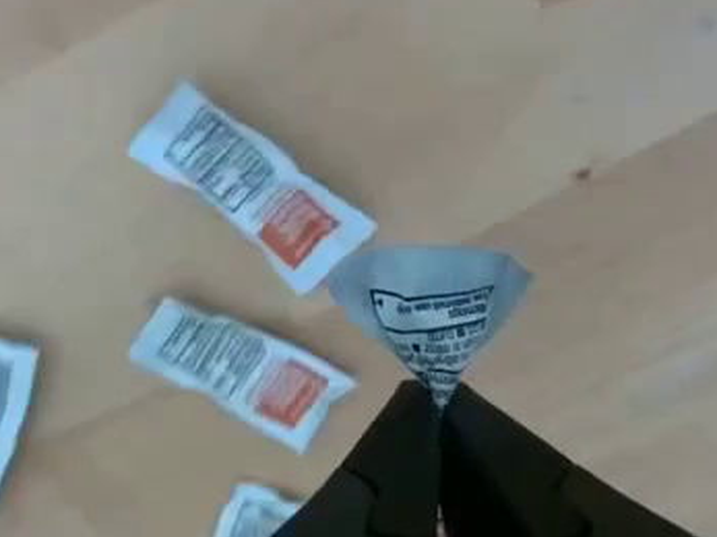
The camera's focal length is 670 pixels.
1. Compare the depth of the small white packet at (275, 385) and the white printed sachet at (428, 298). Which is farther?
It's the small white packet.
